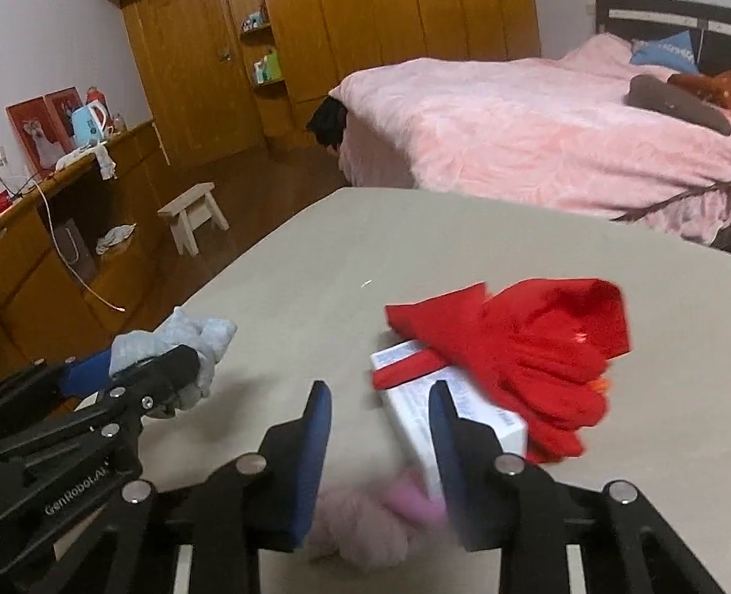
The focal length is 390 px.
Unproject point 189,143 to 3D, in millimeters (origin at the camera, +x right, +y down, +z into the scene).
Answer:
(-1673, -1437, 3146)

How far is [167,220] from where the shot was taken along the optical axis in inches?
67.19

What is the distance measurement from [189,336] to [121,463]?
0.297 feet

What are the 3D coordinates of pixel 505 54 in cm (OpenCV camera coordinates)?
(121.2, -214.8, 273.1)

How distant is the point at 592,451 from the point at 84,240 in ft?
5.618

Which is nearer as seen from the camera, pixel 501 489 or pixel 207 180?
pixel 501 489

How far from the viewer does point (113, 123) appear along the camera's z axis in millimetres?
1594

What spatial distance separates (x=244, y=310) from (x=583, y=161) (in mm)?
606

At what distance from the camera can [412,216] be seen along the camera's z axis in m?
0.465

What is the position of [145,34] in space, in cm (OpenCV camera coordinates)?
(-203.0, -237.8, 244.3)

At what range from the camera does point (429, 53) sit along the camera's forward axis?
2.660 m

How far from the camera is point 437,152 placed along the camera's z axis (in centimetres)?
61.7

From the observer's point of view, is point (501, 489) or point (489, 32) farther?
point (489, 32)

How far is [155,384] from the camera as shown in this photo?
13.9 centimetres

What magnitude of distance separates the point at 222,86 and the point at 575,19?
3.078 metres

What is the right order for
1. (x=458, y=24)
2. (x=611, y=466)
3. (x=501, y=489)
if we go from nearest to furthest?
1. (x=501, y=489)
2. (x=611, y=466)
3. (x=458, y=24)

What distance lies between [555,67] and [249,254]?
1.780 metres

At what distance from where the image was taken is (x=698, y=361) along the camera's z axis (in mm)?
208

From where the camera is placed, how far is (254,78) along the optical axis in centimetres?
268.0

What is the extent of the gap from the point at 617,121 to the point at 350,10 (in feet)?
8.497

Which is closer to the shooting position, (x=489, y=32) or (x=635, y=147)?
(x=635, y=147)

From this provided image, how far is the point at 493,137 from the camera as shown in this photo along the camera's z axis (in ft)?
2.011

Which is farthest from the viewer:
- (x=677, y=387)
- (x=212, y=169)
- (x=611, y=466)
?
(x=212, y=169)
